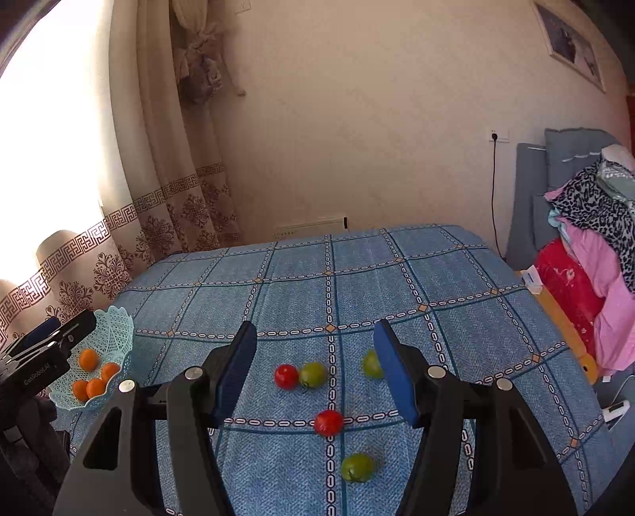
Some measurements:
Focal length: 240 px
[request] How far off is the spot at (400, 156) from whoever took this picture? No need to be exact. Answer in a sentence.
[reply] The depth of the spot at (400, 156) is 1.11 m.
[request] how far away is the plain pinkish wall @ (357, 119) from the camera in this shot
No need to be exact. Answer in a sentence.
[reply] In camera coordinates, the plain pinkish wall @ (357, 119) has a depth of 1.03 m.
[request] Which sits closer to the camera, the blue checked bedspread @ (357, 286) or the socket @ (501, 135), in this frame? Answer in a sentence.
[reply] From the camera's viewpoint, the closer of the blue checked bedspread @ (357, 286) and the socket @ (501, 135) is the blue checked bedspread.
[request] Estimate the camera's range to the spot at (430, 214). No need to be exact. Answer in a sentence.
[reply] As far as I can tell, the spot at (430, 214) is 1.25 m from the camera.
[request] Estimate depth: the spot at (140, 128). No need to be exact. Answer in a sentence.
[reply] From where the picture was taken, the spot at (140, 128) is about 0.53 m away.
